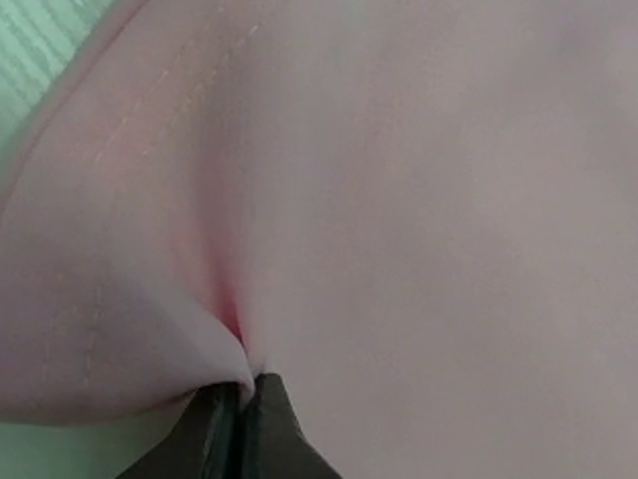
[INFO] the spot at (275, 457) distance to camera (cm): 9.7
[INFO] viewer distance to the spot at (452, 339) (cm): 18.8
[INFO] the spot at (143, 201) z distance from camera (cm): 15.2
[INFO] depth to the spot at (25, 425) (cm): 15.0
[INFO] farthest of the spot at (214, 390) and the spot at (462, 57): spot at (462, 57)
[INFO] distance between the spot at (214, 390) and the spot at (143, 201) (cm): 4.3
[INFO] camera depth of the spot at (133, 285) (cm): 15.3
